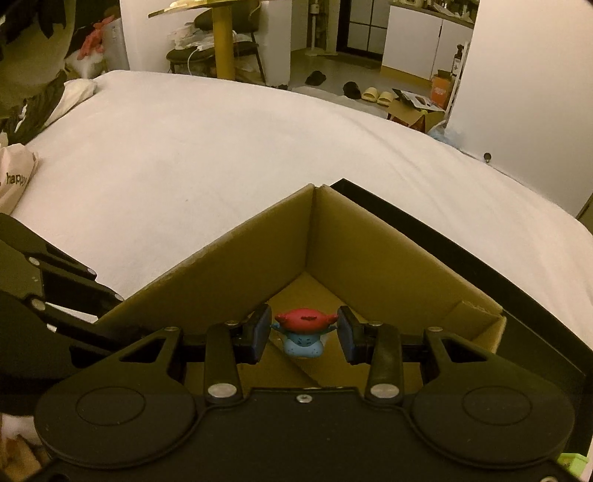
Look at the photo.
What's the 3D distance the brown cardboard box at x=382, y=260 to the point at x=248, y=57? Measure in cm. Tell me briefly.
~166.1 cm
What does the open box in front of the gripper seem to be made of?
Brown cardboard
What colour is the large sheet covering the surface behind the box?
The large sheet is white.
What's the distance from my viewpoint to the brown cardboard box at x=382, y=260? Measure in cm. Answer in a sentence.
It's roughly 18.2 cm from the lens.
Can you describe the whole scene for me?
A black two-jawed gripper is positioned over an open box, with a small red and blue object between its jaws. Behind the box is a wide surface covered in a pale sheet. Further back is a room with a table, a chair, some shoes and slippers on the floor, and white cabinets.
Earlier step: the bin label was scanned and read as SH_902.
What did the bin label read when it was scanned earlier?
SH_902
